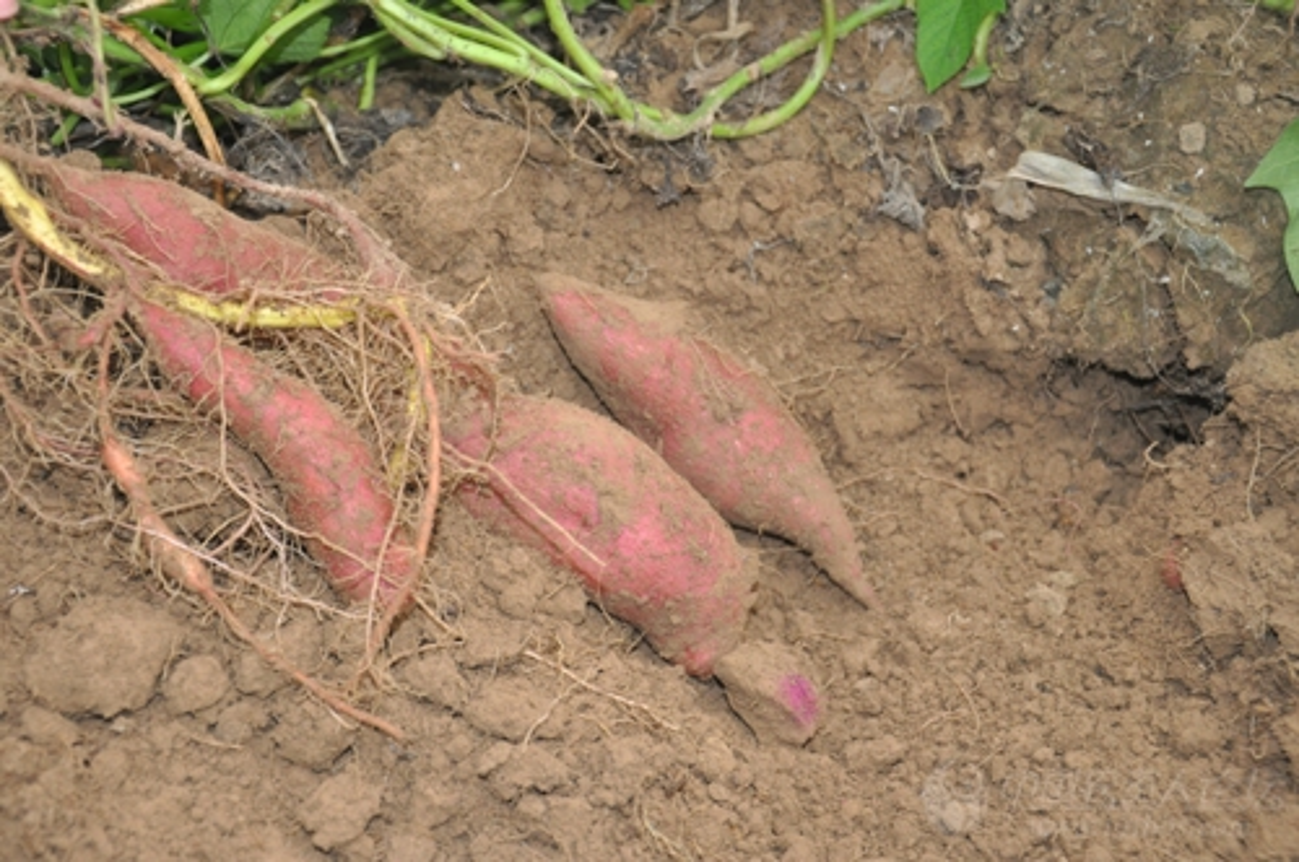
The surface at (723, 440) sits 863 mm from the camera.
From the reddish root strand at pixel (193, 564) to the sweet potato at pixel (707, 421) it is 219 mm.
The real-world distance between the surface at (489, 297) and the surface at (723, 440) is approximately 114 mm.
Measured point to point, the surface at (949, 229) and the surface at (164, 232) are 329 mm apart.
